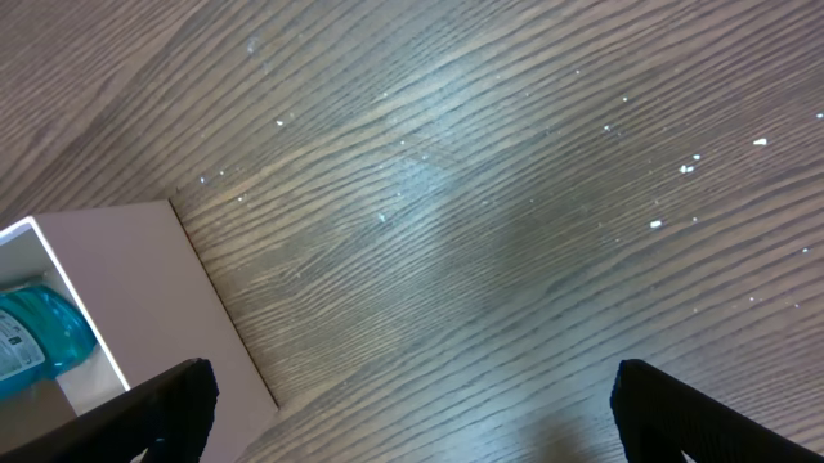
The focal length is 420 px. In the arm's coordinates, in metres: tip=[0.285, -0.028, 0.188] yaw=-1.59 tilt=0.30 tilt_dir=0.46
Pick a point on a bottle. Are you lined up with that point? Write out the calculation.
Bottle: at (46, 336)
Going straight down, the gripper lands at: (450, 234)
Error right in the picture ≈ -0.303 m
Error up in the picture ≈ -0.083 m
Picture right, in the arm's axes = (cos(yaw), sin(yaw)) = (cos(-1.59), sin(-1.59)) = (-0.019, -1.000)
Picture up, in the arm's axes = (-sin(yaw), cos(yaw)) = (1.000, -0.019)
Move = error right × picture right + error up × picture up = -0.303 × (-0.019, -1.000) + (-0.083) × (1.000, -0.019) = (-0.077, 0.305) m
New position = tip + move = (0.285, -0.028) + (-0.077, 0.305) = (0.208, 0.277) m
Length of the move = √((-0.077)² + 0.305²) = 0.315 m
Lined up (within 0.02 m)? 0.315 ≥ 0.02, so no
